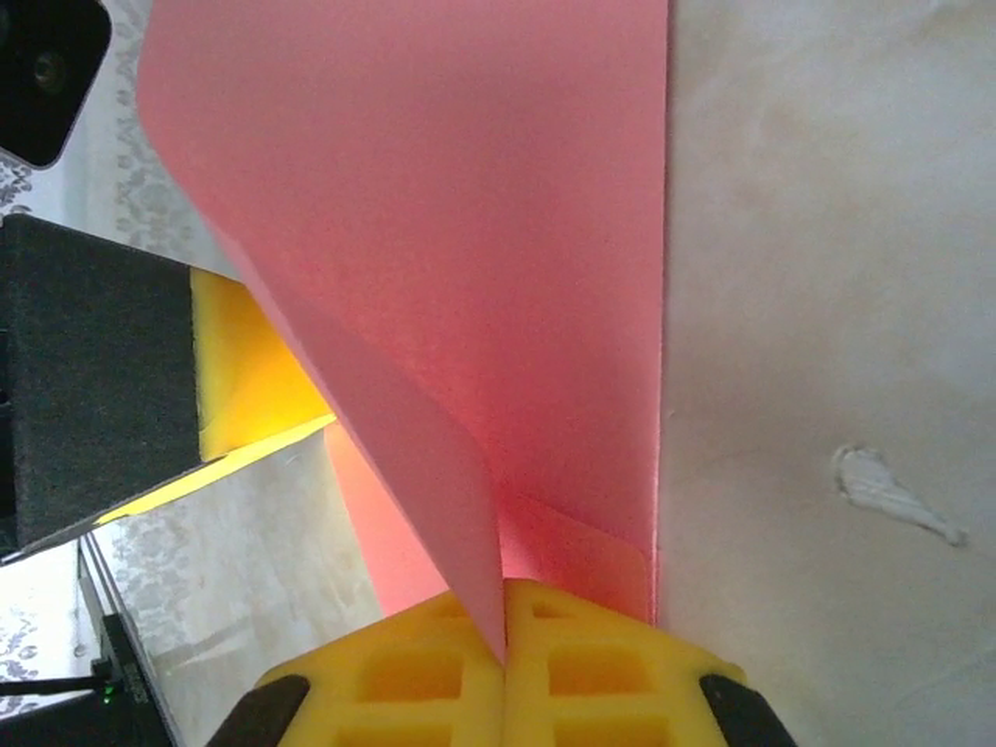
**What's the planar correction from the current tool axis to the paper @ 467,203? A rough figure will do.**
0.01m left, then 0.05m up

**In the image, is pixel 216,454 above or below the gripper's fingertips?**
above

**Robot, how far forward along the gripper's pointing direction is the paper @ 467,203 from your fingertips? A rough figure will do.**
0.04m

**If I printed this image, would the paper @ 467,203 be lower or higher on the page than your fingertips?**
higher

